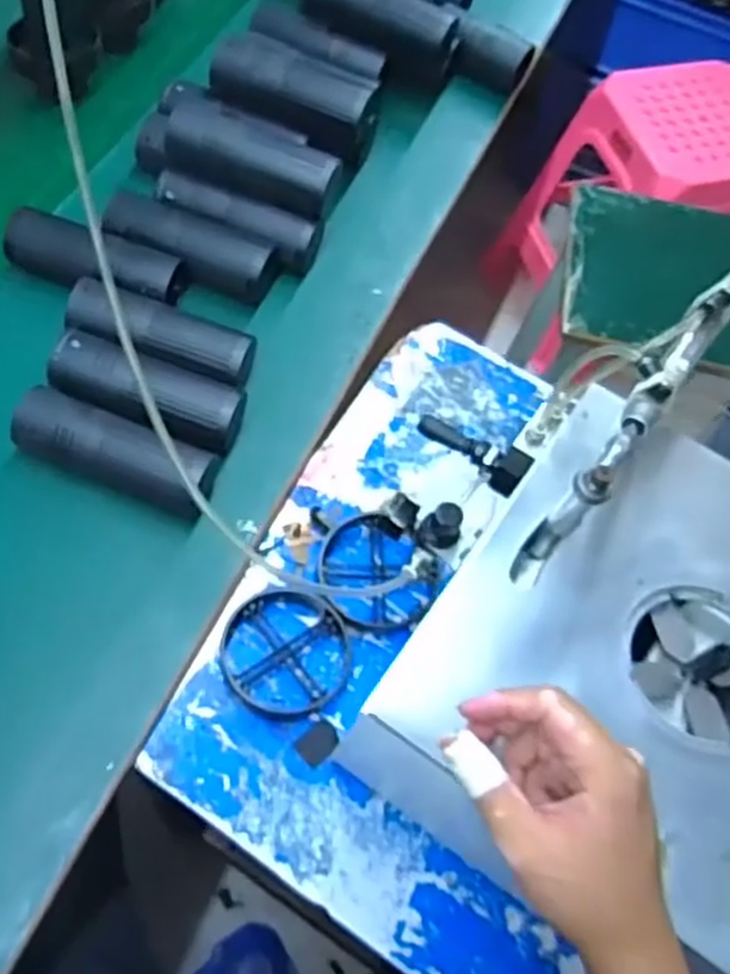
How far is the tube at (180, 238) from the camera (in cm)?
77.1
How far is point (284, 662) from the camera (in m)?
0.626
